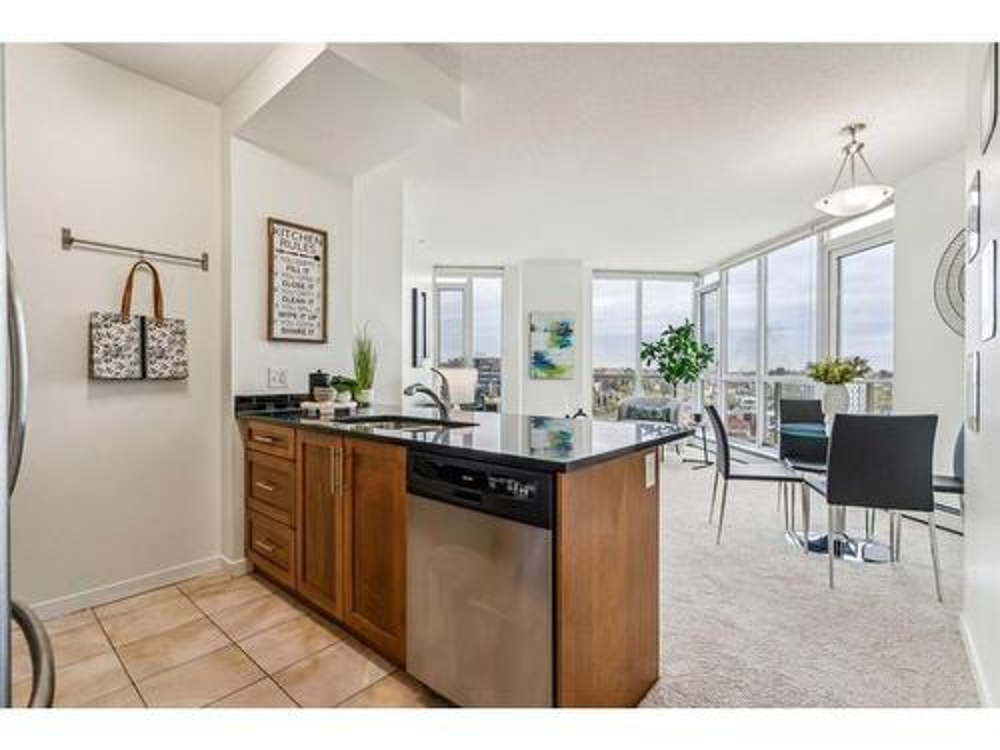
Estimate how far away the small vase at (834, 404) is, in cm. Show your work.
Endpoints: (830, 384), (830, 426)
Real size ≈ 24.5 cm
Apparent size = 426 − 384 = 42 px
Focal length ≈ 490 px
Depth = focal length × real size / apparent size = 490 × 24.5 / 42 = 285.8 cm
